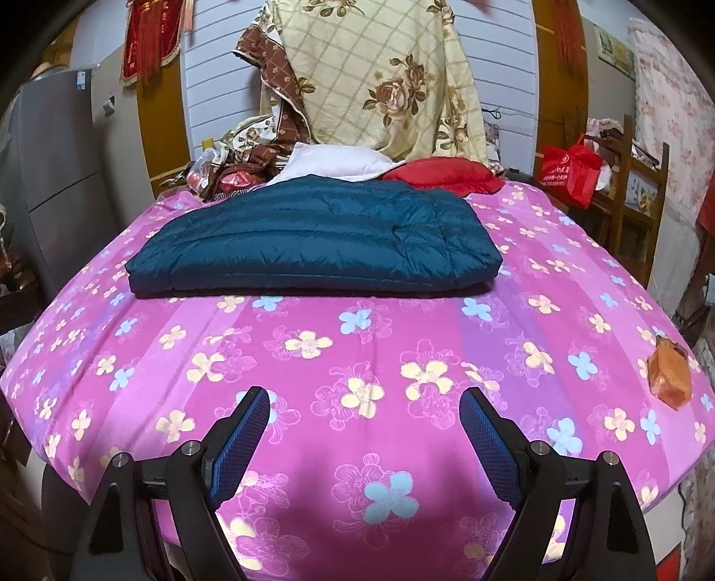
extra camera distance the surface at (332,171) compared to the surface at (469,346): 48cm
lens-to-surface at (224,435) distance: 8cm
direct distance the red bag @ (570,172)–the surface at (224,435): 135cm
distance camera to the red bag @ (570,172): 79cm
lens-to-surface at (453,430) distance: 19cm
